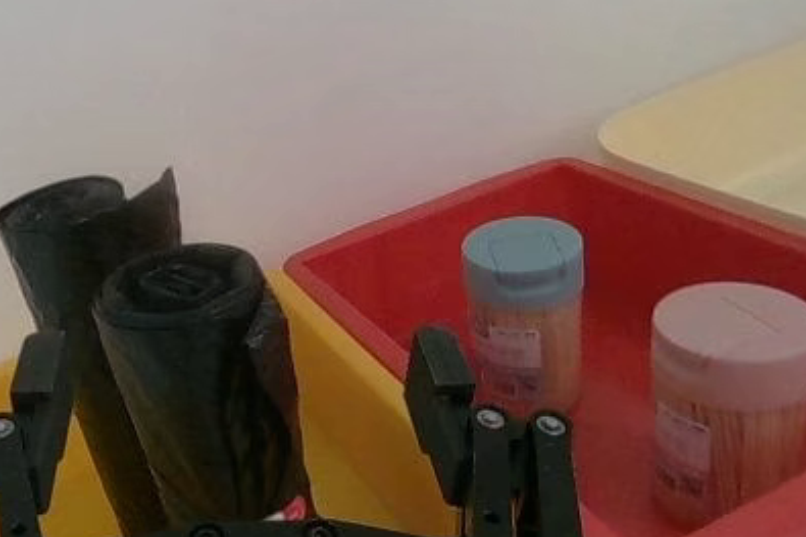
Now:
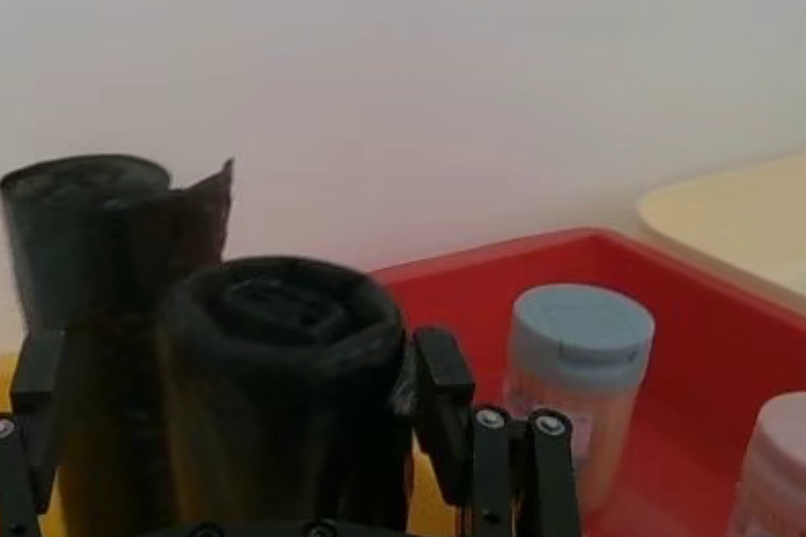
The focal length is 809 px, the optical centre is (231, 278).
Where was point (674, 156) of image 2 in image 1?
[645, 74]
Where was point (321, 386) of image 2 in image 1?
[198, 338]
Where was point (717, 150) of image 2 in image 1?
[690, 60]
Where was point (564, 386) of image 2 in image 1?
[507, 308]
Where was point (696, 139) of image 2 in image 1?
[666, 54]
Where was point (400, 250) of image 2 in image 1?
[388, 204]
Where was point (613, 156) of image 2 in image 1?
[582, 85]
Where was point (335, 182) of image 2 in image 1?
[315, 155]
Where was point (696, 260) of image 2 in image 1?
[644, 175]
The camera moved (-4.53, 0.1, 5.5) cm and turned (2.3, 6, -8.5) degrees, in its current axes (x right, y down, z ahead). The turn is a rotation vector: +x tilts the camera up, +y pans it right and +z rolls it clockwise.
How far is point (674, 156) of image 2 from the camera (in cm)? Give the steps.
Same point in image 1: (645, 74)
Lens distortion: small
With the camera's turn undone = (645, 74) rotated by (-2.3, -6, 8.5) degrees = (562, 171)
Disparity in x = 562 − 674 = -112 px
Pixels from centre = 562 − 231 = 331 px
Depth = (focal length × move right − pixels from centre × move ahead) ÷ disparity = (809 × (-4.53) − 331 × 5.5) ÷ (-112) = (-3664.77 − 1820.5) ÷ (-112) = -5485.27 ÷ (-112) = 49.0 cm
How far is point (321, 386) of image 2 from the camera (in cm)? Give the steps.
Same point in image 1: (198, 338)
Lens distortion: small
With the camera's turn undone = (198, 338) rotated by (-2.3, -6, 8.5) degrees = (101, 360)
Disparity in x = 101 − 321 = -220 px
Pixels from centre = 101 − 231 = -130 px
Depth = (focal length × move right − pixels from centre × move ahead) ÷ disparity = (809 × (-4.53) − (-130) × 5.5) ÷ (-220) = (-3664.77 − (-715)) ÷ (-220) = -2949.77 ÷ (-220) = 13.4 cm
